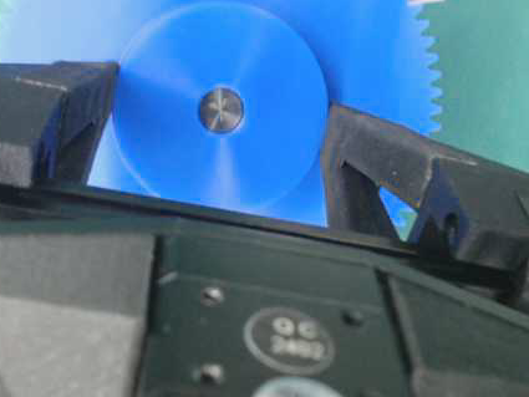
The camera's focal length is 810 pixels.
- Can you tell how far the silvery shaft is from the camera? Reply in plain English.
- 7.7 inches.
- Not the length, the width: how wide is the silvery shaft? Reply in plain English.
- Approximately 0.4 inches.
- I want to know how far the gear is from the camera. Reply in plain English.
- Around 7.6 inches.
